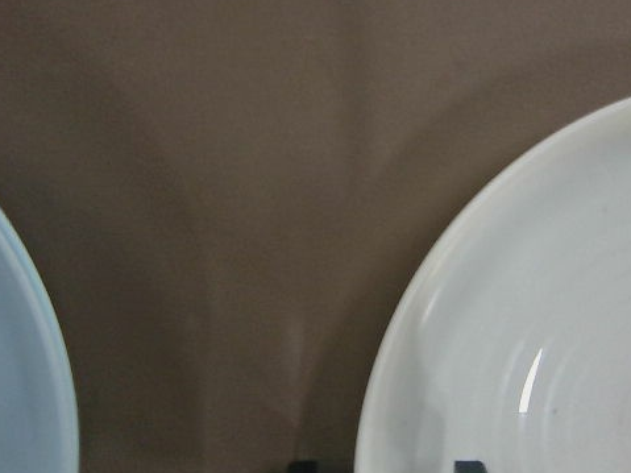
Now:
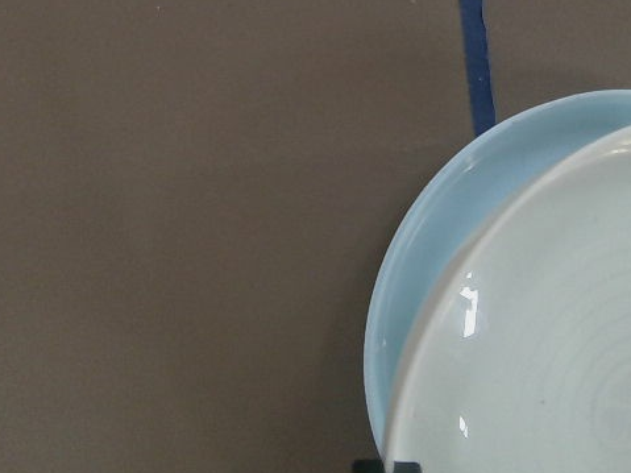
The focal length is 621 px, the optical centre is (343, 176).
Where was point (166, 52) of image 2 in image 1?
out of view
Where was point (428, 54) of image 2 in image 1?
out of view
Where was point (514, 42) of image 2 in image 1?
out of view
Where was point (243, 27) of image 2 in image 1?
out of view
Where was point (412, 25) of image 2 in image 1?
out of view
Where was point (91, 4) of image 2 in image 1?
out of view
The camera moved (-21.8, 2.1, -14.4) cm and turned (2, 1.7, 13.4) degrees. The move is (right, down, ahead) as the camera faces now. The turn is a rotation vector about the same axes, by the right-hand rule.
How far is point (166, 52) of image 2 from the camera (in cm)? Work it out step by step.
Same point in image 1: out of view, so can't triangulate
Estimated depth ≈ 22.8 cm
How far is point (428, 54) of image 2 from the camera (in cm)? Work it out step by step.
Same point in image 1: out of view, so can't triangulate
Estimated depth ≈ 24.9 cm
